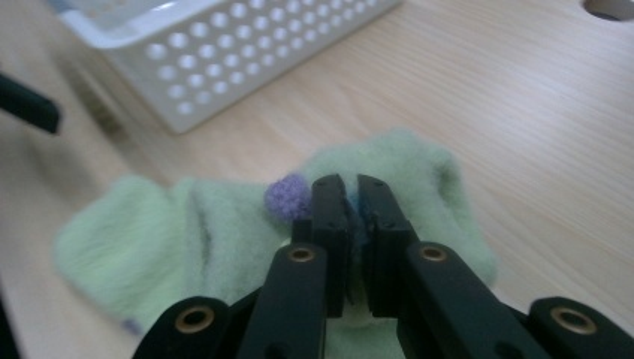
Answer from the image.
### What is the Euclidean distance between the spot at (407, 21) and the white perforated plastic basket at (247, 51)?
6.7 inches or so.

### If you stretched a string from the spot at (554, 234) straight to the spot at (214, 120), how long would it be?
9.5 inches or so.

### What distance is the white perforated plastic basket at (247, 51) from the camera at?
Maybe 9.3 inches.

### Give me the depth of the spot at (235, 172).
Somewhere near 8.9 inches.

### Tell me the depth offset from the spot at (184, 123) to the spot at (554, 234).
-2.1 inches.

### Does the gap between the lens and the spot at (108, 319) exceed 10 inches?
no

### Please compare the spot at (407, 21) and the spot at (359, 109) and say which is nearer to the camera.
Going with the spot at (359, 109).

